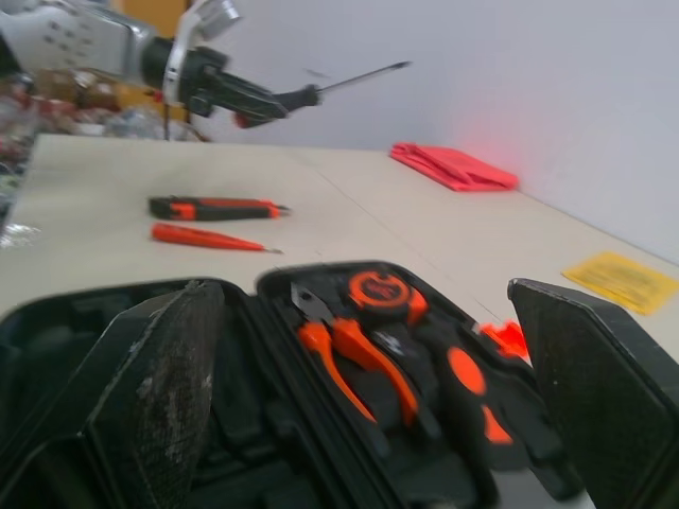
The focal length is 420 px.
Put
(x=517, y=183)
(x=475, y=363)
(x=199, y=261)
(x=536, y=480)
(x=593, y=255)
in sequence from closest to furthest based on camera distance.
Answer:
(x=536, y=480), (x=475, y=363), (x=199, y=261), (x=593, y=255), (x=517, y=183)

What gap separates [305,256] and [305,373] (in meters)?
0.194

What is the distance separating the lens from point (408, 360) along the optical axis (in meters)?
0.270

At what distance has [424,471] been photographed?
0.208m

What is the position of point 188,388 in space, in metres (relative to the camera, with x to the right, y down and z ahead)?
(-0.027, 0.023, 0.075)

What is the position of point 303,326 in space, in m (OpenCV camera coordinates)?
(-0.024, 0.046, 0.288)

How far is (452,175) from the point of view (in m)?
0.747

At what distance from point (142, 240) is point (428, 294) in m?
0.266

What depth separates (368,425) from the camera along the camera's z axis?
0.220m

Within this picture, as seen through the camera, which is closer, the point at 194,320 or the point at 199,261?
the point at 194,320

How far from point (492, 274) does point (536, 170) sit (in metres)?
0.393

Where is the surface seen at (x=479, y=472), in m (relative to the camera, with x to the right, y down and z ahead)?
(0.068, 0.105, 0.206)

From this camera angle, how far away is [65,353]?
0.246 meters

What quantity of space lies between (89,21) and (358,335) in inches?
13.71

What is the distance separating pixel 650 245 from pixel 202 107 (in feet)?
2.073

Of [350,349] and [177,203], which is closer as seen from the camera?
[350,349]

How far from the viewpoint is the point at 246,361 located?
249 millimetres

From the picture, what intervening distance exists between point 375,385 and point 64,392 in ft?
0.678

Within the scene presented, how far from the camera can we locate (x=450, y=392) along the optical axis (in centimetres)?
24.4

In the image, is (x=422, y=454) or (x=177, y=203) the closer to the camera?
(x=422, y=454)

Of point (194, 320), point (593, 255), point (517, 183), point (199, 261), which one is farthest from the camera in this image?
point (517, 183)

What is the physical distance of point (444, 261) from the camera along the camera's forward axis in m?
0.471

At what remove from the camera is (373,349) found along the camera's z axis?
272 millimetres
